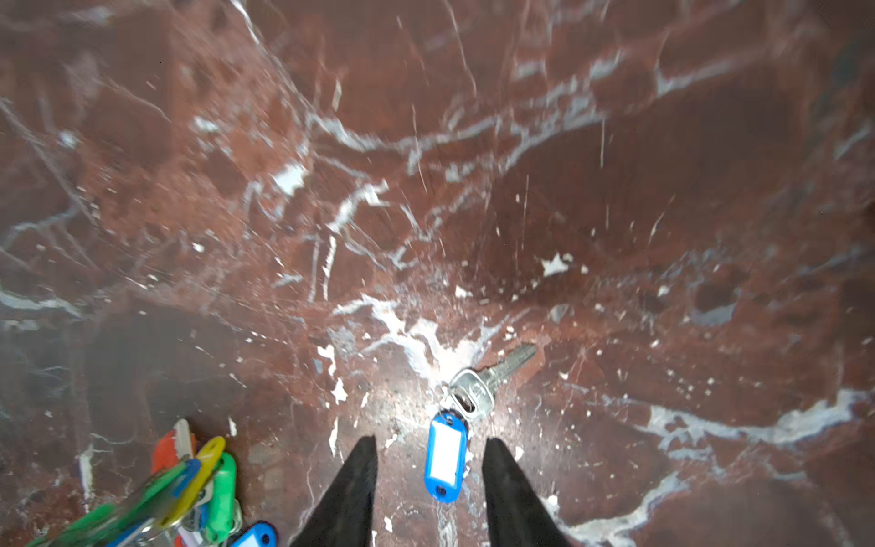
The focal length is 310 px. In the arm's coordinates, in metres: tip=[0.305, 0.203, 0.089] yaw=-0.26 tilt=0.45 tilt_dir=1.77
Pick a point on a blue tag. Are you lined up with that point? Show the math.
Blue tag: at (445, 457)
Spot straight below the gripper: (453, 361)
Gap right in the picture ≈ -0.005 m
Gap up in the picture ≈ -0.053 m
Picture right, in the arm's axes = (cos(yaw), sin(yaw)) = (cos(-0.26), sin(-0.26)) = (0.966, -0.257)
Picture up, in the arm's axes = (-sin(yaw), cos(yaw)) = (0.257, 0.966)
Move = gap right × picture right + gap up × picture up = -0.005 × (0.966, -0.257) + (-0.053) × (0.257, 0.966) = (-0.018, -0.050) m
Goal = tip + move = (0.305, 0.203) + (-0.018, -0.050) = (0.287, 0.153) m
Distance to move = √((-0.018)² + (-0.050)²) = 0.053 m
Lined up (within 0.02 m)? 0.053 ≥ 0.02, so no
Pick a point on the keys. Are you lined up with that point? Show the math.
Keys: at (492, 379)
Spot straight below the gripper: (453, 361)
Gap right in the picture ≈ 0.022 m
Gap up in the picture ≈ -0.008 m
Picture right, in the arm's axes = (cos(yaw), sin(yaw)) = (cos(-0.26), sin(-0.26)) = (0.966, -0.257)
Picture up, in the arm's axes = (-sin(yaw), cos(yaw)) = (0.257, 0.966)
Move = gap right × picture right + gap up × picture up = 0.022 × (0.966, -0.257) + (-0.008) × (0.257, 0.966) = (0.019, -0.013) m
Goal = tip + move = (0.305, 0.203) + (0.019, -0.013) = (0.324, 0.190) m
Distance to move = √(0.019² + (-0.013)²) = 0.023 m
Lined up (within 0.02 m)? 0.023 ≥ 0.02, so no
